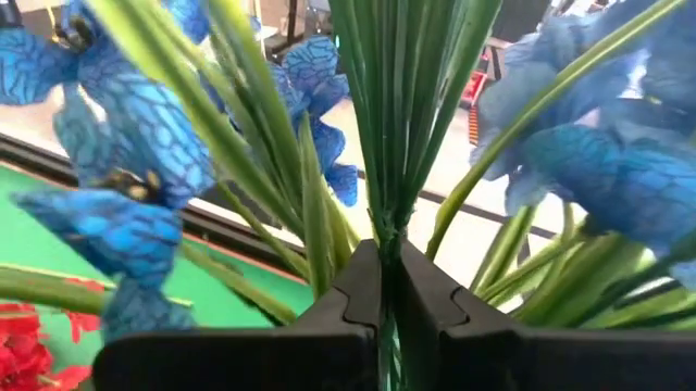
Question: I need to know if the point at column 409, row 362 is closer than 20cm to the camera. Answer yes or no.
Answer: yes

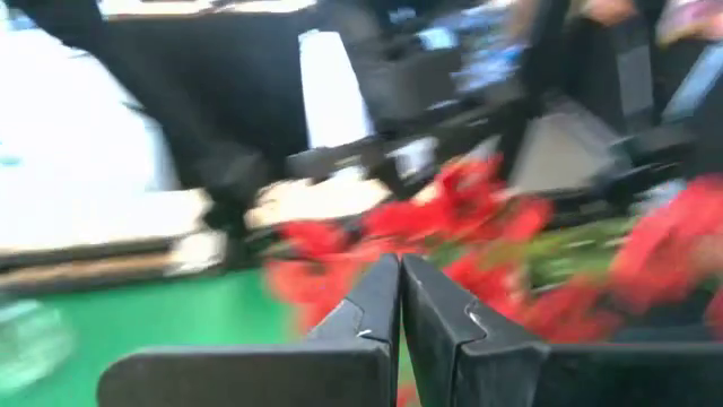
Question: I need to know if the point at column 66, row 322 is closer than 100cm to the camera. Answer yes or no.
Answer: yes

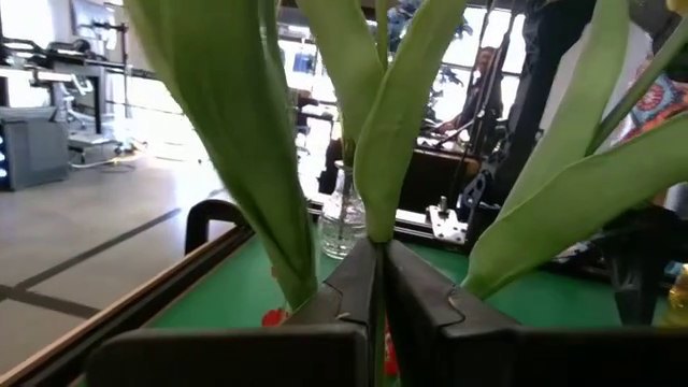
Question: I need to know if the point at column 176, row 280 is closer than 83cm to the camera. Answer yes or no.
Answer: yes

